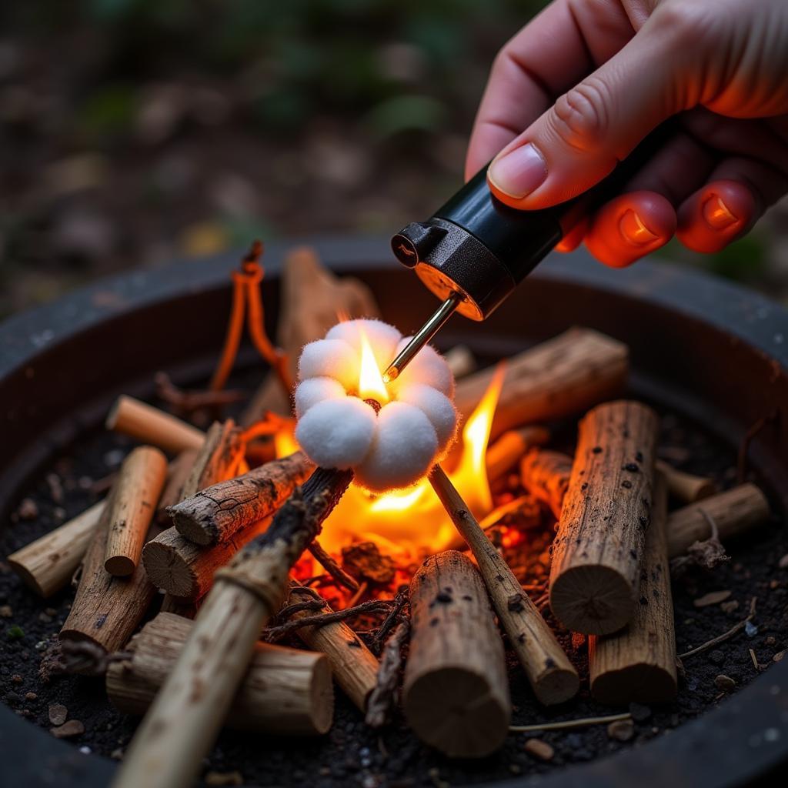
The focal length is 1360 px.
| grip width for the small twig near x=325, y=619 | 3 mm. |
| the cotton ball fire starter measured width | 51 mm. |
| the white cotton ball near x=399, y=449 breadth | 27 mm. |
